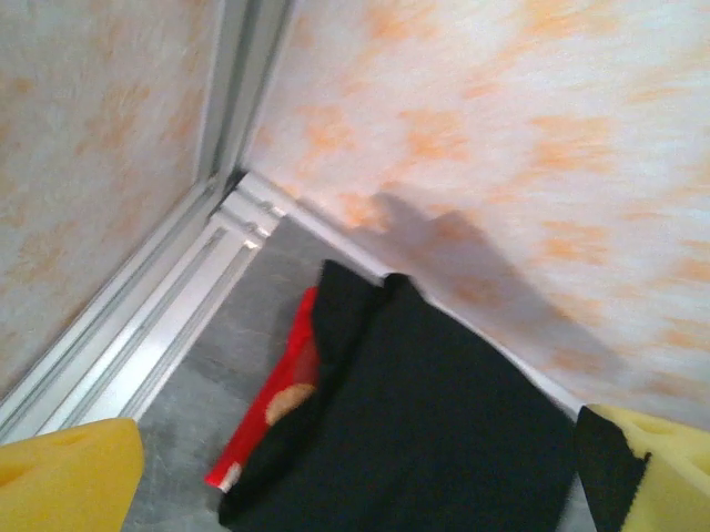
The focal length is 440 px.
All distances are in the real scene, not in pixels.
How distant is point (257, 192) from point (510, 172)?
250mm

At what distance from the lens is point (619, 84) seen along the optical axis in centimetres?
24.2

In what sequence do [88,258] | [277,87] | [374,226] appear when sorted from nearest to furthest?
[88,258] → [277,87] → [374,226]

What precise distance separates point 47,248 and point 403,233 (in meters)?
0.29

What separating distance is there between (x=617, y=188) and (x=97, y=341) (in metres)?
0.41

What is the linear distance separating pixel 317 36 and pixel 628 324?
1.176ft

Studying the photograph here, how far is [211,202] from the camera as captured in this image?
0.44 m

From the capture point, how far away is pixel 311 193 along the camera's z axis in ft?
1.46

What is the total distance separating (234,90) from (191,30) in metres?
0.09

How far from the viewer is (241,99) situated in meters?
0.34

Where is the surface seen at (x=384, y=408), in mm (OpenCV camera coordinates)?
(25, 101, 311)

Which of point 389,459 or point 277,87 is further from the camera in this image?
point 277,87

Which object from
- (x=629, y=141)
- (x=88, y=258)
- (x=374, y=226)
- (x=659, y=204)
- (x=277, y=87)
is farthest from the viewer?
(x=374, y=226)

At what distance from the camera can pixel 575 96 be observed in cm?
25.8

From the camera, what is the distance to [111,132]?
240 millimetres

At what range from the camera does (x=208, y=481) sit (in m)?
0.32

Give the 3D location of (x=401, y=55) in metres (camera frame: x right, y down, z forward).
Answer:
(0.034, -0.139, 0.286)

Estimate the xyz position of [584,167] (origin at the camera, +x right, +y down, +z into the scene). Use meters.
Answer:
(0.158, -0.067, 0.291)

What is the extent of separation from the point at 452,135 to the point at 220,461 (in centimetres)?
29.5

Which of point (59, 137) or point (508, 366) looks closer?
point (59, 137)

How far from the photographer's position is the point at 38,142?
0.616ft

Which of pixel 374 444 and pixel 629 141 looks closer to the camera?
pixel 629 141

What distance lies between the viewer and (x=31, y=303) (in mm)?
281
